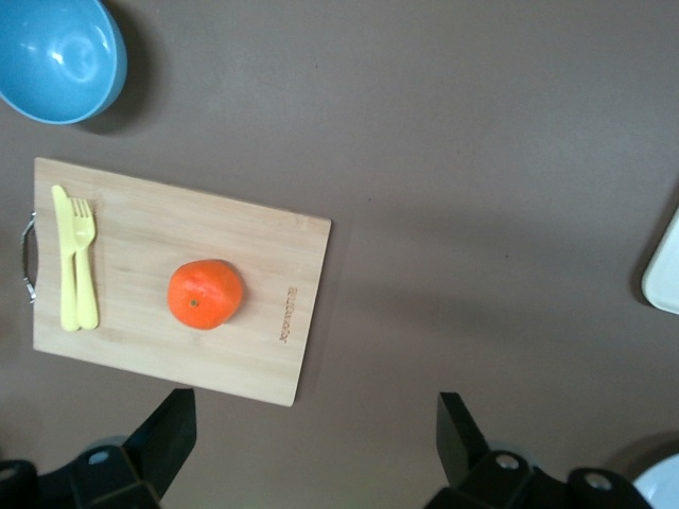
From the lens, pixel (76, 444) is about 55.6 cm away.
As for pixel (569, 250) and pixel (284, 423), the farther away is pixel (284, 423).
A string stretched from pixel (460, 373) to pixel (612, 251) would measure 22.1 cm.
Pixel (612, 251) lies at roughly 45.5 cm from the camera.
